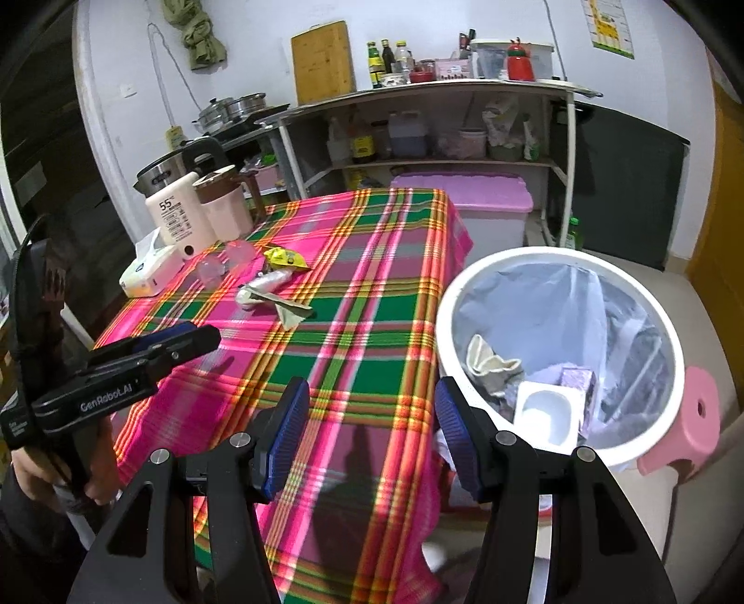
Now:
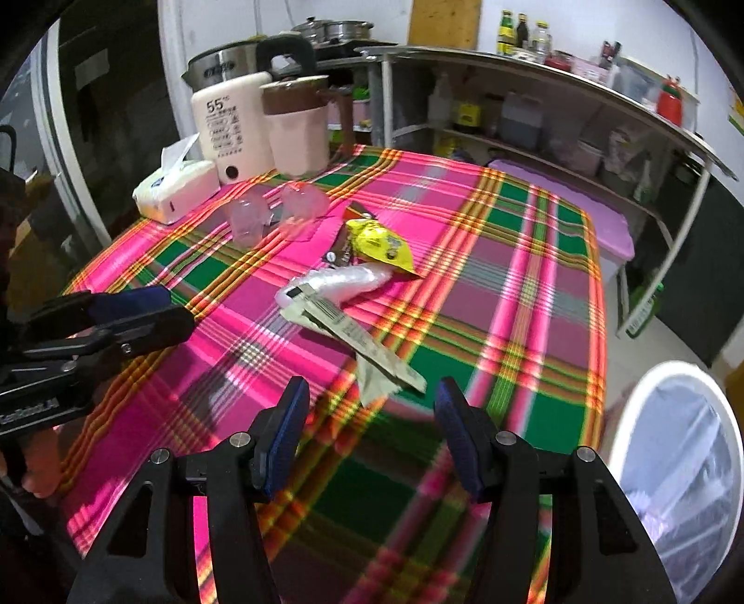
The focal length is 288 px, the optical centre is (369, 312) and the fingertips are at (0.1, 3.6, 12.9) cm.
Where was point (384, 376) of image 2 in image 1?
[293, 313]
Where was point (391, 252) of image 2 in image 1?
[290, 260]
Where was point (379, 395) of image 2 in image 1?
[293, 324]
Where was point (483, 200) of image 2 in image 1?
[355, 213]
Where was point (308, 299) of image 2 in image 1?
[248, 289]
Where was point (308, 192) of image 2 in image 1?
[243, 245]
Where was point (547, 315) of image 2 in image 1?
[390, 260]
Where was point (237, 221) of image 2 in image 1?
[204, 275]
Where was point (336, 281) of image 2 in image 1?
[263, 282]
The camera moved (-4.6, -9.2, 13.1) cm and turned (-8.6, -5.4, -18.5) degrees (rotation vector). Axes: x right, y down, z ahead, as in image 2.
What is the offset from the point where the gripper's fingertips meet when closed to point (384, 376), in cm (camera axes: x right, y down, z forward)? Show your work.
In image 1: (293, 313)
Lens distortion: small
Corrected for the turn = (293, 313) rotated by (8.6, 5.4, 18.5) degrees = (330, 251)
Parallax in y = 251 - 376 = -125 px
Pixels from centre = 251 - 312 = -61 px
Depth = (focal length * move down - pixels from centre * move ahead) / parallax = (288 * (-9.2) - (-61) * 13.1) / (-125) = (-2649.6 - (-799.1)) / (-125) = -1850.5 / (-125) = 14.8 cm
Right of the camera = (x - centre x) * depth / focal length = (384 - 369) * 14.8 / 288 = 0.8 cm
Down from the camera = (y - centre y) * depth / focal length = (376 - 312) * 14.8 / 288 = 3.3 cm
Offset = (right, down, depth) - fingertips = (0.8, 3.3, 14.8) - (0.1, 3.6, 12.9) = (0.7, -0.3, 1.9) cm
Is that point where the fingertips would close? no
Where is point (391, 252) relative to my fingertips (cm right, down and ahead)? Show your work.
In image 1: (290, 260)
Lens distortion: too large to triangulate
Depth ~ 18.8 cm
Right of the camera = (x - centre x) * depth / focal length = (391 - 369) * 18.8 / 288 = 1.4 cm
Down from the camera = (y - centre y) * depth / focal length = (252 - 312) * 18.8 / 288 = -3.9 cm
Offset = (right, down, depth) - fingertips = (1.4, -3.9, 18.8) - (0.1, 3.6, 12.9) = (1.3, -7.5, 5.9) cm
Is that point where the fingertips would close? no
